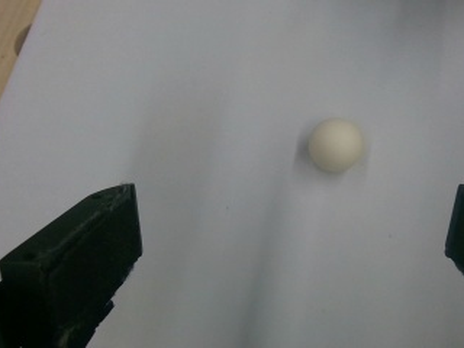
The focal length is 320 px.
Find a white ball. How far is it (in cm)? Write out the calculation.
Pixel: (337, 139)
Opposite edges: (309, 145), (363, 145)
Size in the image = 363 − 309 = 54 px
Actual size ≈ 3.8 cm
Distance = focal length × actual size ÷ size in the image = 320 × 3.8 ÷ 54 = 22.5 cm
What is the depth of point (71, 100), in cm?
30.1
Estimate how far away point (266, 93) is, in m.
0.28
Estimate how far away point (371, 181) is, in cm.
25.1
